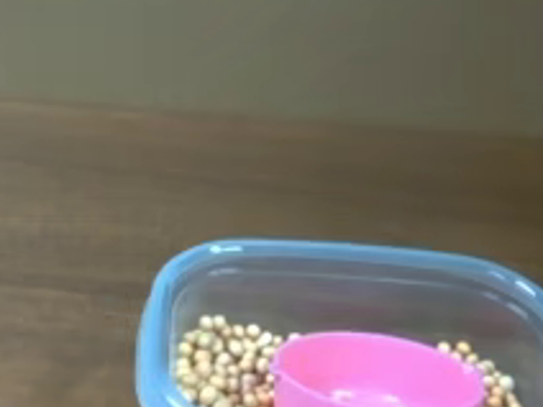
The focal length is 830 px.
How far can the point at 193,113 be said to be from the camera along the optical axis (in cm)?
62.7

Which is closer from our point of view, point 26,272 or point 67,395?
point 67,395

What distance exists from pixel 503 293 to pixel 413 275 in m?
0.035

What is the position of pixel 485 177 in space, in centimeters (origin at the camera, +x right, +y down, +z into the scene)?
(14.6, -1.9, 59.6)

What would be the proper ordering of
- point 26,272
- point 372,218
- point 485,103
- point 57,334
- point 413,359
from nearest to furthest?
point 413,359 → point 57,334 → point 26,272 → point 372,218 → point 485,103

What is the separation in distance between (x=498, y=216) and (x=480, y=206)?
1.3 centimetres

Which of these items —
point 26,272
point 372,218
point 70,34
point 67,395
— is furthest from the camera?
point 70,34

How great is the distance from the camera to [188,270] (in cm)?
32.7

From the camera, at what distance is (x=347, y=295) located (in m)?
0.353

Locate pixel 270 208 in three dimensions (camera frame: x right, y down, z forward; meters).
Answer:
(-0.002, 0.002, 0.519)

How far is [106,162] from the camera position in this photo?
546 millimetres

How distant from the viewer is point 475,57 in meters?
0.630

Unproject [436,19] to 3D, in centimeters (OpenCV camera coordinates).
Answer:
(11.9, -13.5, 61.2)

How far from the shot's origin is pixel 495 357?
13.97 inches

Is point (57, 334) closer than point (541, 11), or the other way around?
point (57, 334)

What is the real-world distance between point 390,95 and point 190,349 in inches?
14.19

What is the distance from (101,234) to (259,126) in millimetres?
191

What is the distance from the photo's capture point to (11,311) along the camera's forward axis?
15.83 inches

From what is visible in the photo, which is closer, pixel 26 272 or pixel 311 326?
pixel 311 326

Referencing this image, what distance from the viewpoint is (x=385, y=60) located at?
2.051 ft

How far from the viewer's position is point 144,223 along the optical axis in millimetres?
486

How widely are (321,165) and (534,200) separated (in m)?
0.141

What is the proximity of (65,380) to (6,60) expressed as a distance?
315mm
